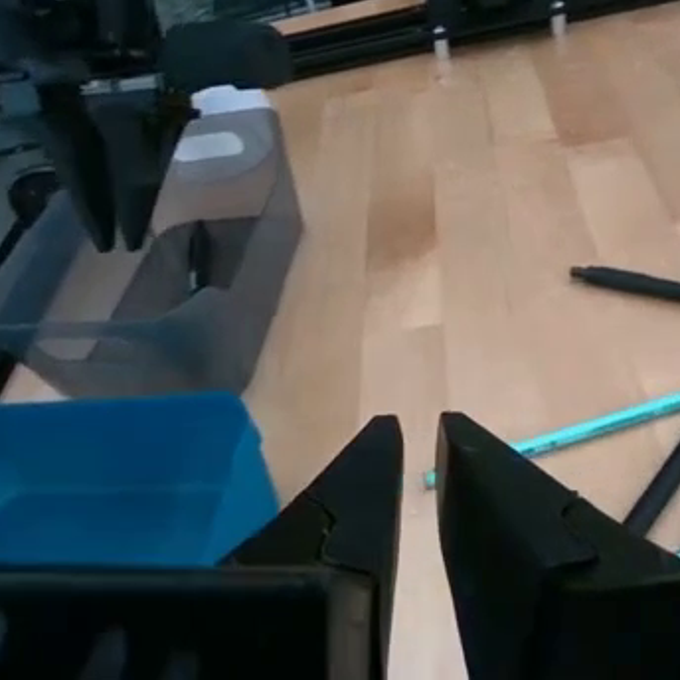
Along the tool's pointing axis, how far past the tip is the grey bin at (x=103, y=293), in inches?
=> Estimated 12.6 inches.
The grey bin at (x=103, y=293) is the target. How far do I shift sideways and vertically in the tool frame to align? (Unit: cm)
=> Go 18.6 centimetres left and 6.9 centimetres down.
